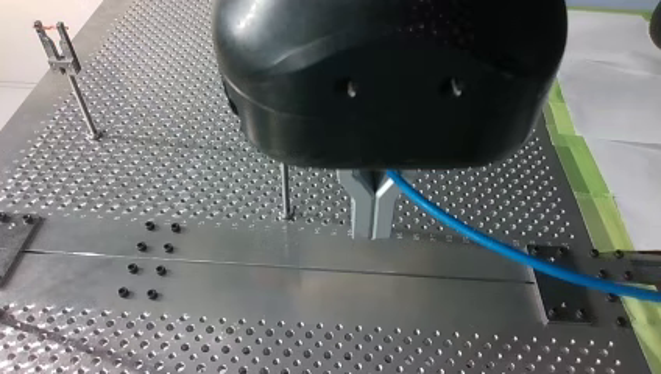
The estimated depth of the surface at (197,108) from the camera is 718 mm.
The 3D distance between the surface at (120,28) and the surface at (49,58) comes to 336 mm.
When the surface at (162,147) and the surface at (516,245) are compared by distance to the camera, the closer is the surface at (516,245).
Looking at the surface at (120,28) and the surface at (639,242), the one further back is the surface at (120,28).
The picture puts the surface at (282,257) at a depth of 543 mm.
